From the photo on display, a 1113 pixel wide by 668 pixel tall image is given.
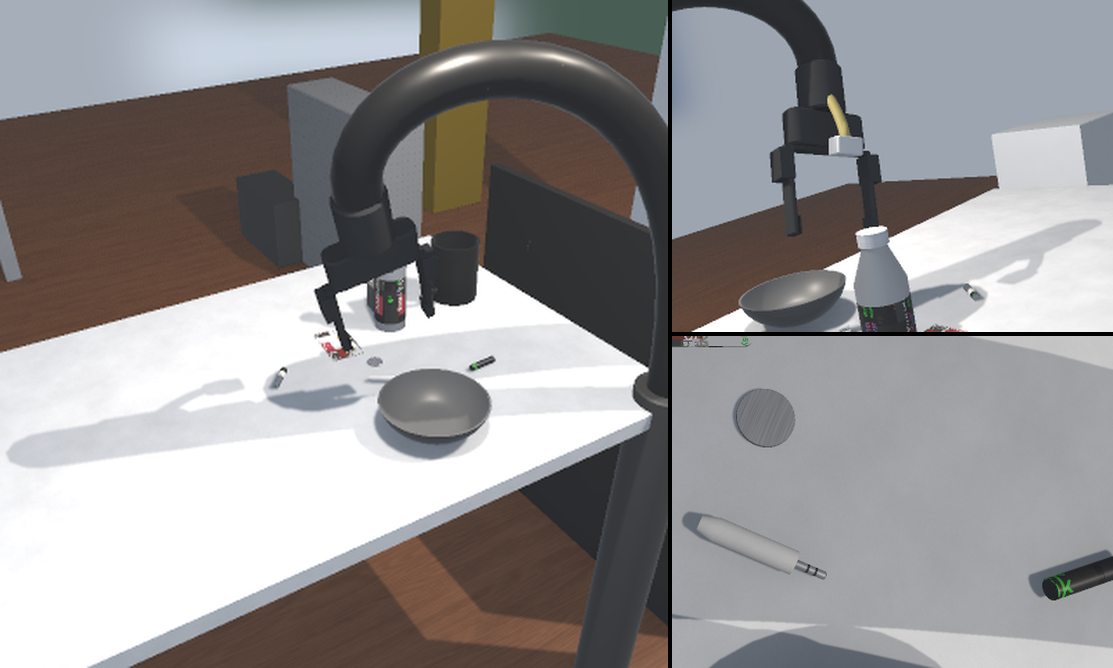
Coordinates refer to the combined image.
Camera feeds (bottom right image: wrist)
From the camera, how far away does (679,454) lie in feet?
0.67

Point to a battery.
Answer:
(1087, 576)

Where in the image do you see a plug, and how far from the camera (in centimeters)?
[754,545], 20.1 centimeters

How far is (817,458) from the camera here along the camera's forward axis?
226mm

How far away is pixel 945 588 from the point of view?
24.0 centimetres

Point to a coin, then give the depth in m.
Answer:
[765, 417], 0.218 m

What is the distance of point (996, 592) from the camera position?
249 millimetres

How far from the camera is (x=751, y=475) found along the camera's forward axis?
0.21 m

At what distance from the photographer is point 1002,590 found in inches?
9.86

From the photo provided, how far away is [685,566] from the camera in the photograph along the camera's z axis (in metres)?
0.20
